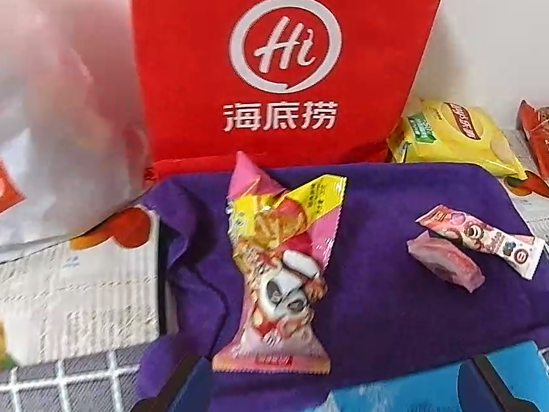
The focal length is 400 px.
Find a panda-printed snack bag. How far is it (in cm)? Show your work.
Position in the image: (283, 231)
Endpoints: (270, 371), (287, 190)
Size in pixels = √((287 − 270)² + (371 − 190)²) = 182 px
True size ≈ 12.5 cm
Depth = focal length × true size ÷ size in pixels = 400 × 12.5 ÷ 182 = 27.5 cm
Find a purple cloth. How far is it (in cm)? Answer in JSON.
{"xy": [387, 319], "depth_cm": 31.3}
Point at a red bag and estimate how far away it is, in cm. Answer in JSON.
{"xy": [283, 15], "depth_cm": 24.4}
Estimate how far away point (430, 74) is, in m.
0.45
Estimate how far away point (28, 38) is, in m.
0.18
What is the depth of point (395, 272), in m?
0.34
